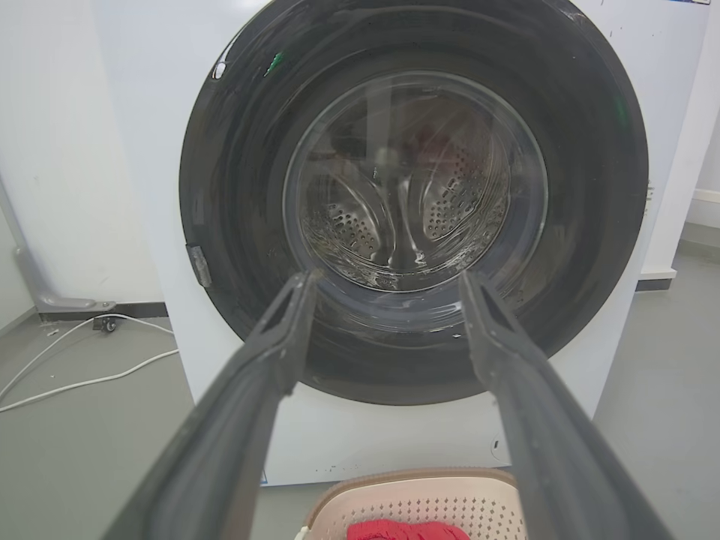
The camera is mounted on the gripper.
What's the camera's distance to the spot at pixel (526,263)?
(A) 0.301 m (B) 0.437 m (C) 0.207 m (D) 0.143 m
B

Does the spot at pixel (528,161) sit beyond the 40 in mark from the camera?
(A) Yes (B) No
B

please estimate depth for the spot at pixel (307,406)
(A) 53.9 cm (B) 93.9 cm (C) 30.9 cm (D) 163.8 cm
A

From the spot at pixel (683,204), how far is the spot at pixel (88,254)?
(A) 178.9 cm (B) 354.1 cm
A

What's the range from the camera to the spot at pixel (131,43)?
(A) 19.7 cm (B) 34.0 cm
B

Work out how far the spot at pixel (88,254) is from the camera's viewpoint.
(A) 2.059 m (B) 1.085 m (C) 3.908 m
B

